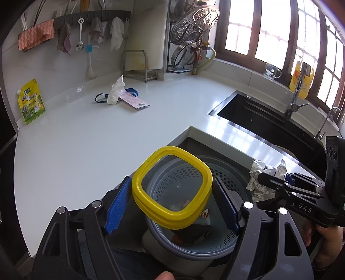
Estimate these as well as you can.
Q1. please estimate depth for the barcode at column 140, row 104
Use cm. Round it.
A1. I'd estimate 39 cm.

Q2. What margin of depth does the wadded white tissue at column 116, row 90 have over the L-shaped white tabletop at column 86, row 146 in cm? Round it.
A2. The wadded white tissue at column 116, row 90 is farther by 14 cm.

Q3. the point at column 184, row 170 or the point at column 147, row 52 nearer to camera
A3. the point at column 184, row 170

Q4. Roughly how far is the L-shaped white tabletop at column 86, row 146 from the wadded white tissue at column 116, row 90 in the actual scene in cm? Round it.
A4. Looks like 23 cm.

Q5. Does the point at column 245, row 213 or the point at column 148, row 39 sit farther from the camera?
A5. The more distant is the point at column 148, row 39.

